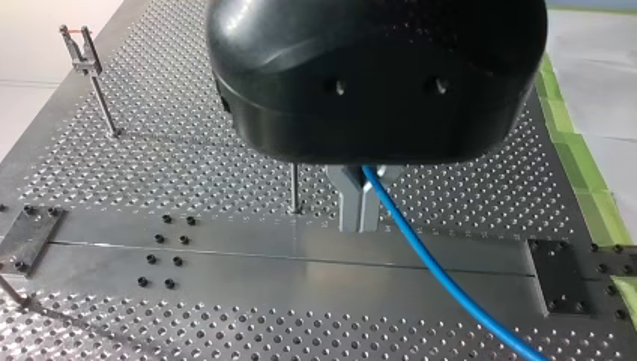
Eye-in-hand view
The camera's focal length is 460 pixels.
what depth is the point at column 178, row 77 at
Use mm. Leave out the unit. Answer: 782
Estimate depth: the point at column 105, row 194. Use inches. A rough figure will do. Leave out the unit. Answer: 24
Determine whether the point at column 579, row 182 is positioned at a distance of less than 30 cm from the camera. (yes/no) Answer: no
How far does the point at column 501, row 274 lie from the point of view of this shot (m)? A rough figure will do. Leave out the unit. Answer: 0.53
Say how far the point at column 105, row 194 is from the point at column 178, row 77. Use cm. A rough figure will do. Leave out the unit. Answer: 27
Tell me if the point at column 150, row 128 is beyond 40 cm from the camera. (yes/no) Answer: yes
